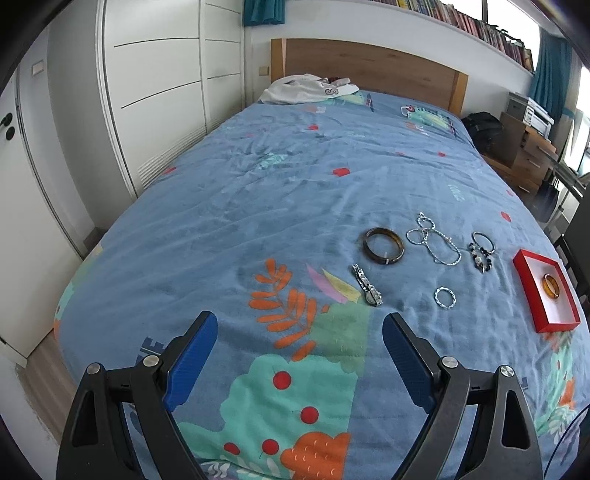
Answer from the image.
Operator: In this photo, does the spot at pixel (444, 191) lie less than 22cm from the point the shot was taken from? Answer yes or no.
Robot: no
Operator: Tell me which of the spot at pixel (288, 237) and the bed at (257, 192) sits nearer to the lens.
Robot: spot at pixel (288, 237)
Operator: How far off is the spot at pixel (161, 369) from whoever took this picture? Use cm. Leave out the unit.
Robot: 6.4
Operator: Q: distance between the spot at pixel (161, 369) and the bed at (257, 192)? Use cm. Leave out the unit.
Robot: 44.2
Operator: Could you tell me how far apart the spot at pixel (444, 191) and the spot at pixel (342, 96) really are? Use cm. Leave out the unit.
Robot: 100.2
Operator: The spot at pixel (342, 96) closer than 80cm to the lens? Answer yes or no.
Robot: no
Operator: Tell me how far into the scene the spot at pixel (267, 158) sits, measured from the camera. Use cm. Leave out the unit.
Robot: 59.2
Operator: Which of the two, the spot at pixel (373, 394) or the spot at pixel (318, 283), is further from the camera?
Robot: spot at pixel (318, 283)
